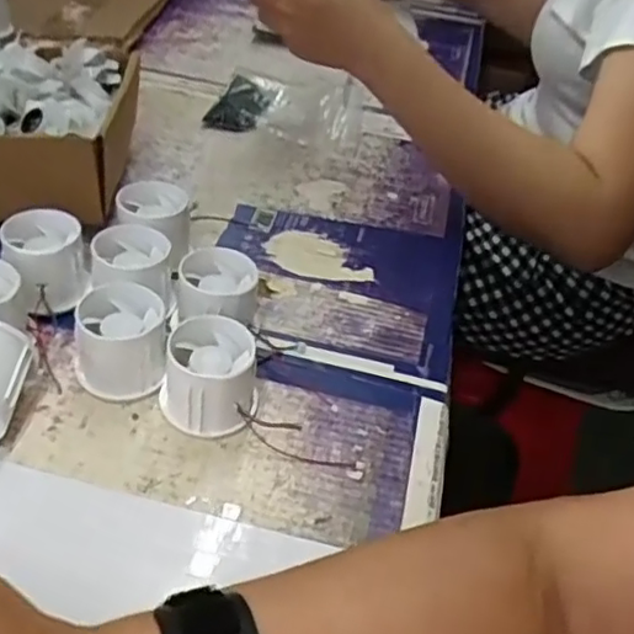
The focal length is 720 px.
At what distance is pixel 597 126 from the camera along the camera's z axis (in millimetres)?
557

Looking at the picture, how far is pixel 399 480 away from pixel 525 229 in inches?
11.82

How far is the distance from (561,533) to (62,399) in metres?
0.289

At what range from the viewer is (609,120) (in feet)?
1.822

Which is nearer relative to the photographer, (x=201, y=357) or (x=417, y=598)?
(x=417, y=598)

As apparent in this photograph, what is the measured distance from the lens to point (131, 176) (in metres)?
0.640

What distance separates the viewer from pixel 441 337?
515 mm

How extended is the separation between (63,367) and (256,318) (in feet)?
0.438

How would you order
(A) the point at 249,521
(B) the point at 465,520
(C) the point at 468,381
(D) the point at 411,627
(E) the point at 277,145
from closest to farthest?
(D) the point at 411,627
(B) the point at 465,520
(A) the point at 249,521
(E) the point at 277,145
(C) the point at 468,381

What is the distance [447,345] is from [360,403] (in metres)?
0.087

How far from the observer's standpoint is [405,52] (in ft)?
1.809

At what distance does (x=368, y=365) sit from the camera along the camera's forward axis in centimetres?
48.8

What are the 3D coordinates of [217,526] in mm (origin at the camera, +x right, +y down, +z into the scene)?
(-53, 112, 383)

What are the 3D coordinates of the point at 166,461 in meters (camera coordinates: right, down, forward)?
(-0.086, 0.083, 0.410)

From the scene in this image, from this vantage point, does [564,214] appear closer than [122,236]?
No

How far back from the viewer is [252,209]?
24.30 inches

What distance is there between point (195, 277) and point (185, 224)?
4.7 centimetres

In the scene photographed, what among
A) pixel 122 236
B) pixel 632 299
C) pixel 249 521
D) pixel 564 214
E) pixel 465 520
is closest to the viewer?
pixel 465 520

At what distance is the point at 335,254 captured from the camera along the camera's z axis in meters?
0.579

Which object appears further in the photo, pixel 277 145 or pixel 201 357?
pixel 277 145

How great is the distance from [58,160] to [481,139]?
1.039 feet

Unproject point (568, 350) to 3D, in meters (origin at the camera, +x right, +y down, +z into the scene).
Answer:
(0.290, 0.039, 0.839)

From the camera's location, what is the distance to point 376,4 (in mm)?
560
